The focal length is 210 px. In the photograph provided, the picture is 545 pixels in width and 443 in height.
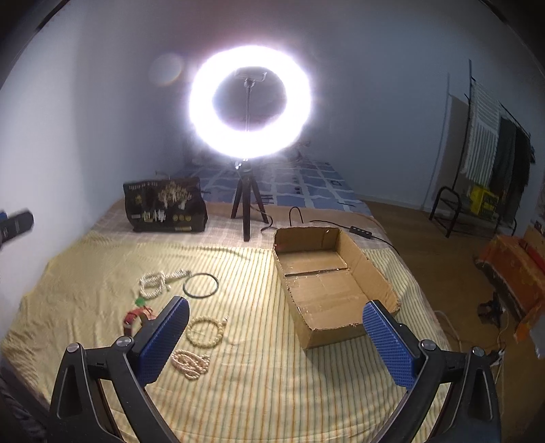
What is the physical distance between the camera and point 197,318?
12.29 inches

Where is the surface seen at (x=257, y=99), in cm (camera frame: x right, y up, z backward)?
(-4.0, 31.5, -40.5)

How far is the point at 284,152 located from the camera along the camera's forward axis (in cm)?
119.7

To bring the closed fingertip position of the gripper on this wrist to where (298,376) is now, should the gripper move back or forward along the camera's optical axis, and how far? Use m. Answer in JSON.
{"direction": "forward", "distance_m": 0.118}

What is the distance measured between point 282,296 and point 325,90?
1679 millimetres

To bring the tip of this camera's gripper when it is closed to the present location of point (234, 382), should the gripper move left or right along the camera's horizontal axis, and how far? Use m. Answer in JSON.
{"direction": "left", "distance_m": 0.056}

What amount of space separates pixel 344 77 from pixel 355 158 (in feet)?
2.42

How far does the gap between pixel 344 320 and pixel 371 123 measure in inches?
69.22

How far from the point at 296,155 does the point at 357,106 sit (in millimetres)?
845

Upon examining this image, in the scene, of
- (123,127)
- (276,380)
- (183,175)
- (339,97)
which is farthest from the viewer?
(339,97)

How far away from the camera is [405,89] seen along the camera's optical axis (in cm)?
123.5

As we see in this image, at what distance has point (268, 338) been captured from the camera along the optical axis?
300 millimetres

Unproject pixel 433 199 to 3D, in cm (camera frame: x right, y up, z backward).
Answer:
(171.0, 39.9, -176.1)

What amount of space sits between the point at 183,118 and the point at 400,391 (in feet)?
4.96

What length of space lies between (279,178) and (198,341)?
928mm

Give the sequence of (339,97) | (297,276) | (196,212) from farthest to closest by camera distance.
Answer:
(339,97) > (196,212) > (297,276)

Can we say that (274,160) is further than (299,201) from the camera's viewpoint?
Yes

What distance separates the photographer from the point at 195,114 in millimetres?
386

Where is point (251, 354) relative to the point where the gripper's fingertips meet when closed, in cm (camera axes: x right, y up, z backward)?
(-3.4, -13.7, -14.5)

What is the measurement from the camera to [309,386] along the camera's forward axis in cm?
23.2

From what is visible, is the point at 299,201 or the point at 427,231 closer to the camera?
the point at 299,201

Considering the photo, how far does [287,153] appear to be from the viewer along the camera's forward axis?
1.20 metres

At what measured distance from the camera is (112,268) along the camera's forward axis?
0.38 metres

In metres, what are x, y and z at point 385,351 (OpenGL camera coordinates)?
(0.050, -0.052, -0.075)

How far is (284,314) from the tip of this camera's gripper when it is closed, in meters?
0.23

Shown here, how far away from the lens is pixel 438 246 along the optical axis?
1235 mm

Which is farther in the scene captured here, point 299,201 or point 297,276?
point 299,201
